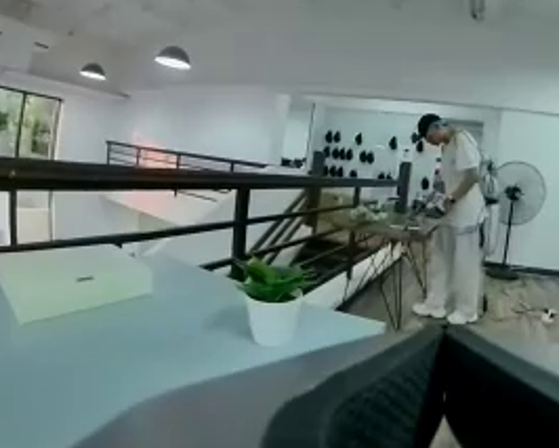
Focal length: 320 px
Measured from the camera, pixel (x=267, y=28) is 4.83 m away.
A straight line from pixel (x=486, y=89) to pixel (x=267, y=28) would be 3.62 m long.
distance from pixel (x=526, y=331) to pixel (x=391, y=129) is roughly 4.70 m
Between pixel (x=486, y=89) and pixel (x=188, y=99), the lens is nearest to pixel (x=486, y=89).
